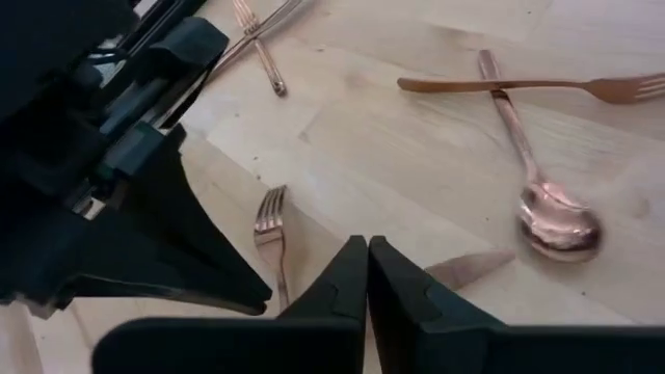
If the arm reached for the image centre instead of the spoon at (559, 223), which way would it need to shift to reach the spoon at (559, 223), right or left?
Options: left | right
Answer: right
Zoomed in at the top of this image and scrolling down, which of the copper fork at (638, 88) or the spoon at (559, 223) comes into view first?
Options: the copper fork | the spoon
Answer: the copper fork
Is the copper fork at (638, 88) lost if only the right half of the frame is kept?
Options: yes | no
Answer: no
